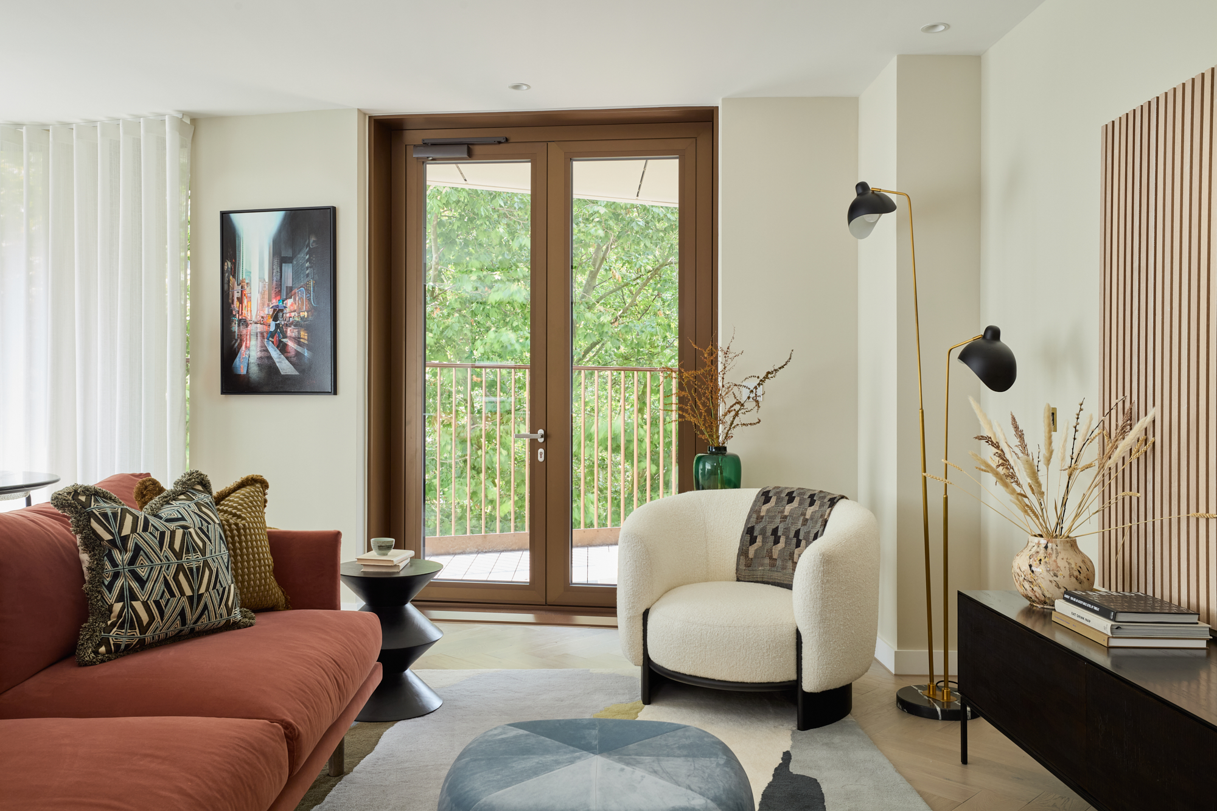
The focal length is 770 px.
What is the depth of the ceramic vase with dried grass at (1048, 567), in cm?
213.5
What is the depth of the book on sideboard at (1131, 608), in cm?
185.4
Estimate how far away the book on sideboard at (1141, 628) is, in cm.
180.1
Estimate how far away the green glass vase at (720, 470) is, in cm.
358.6
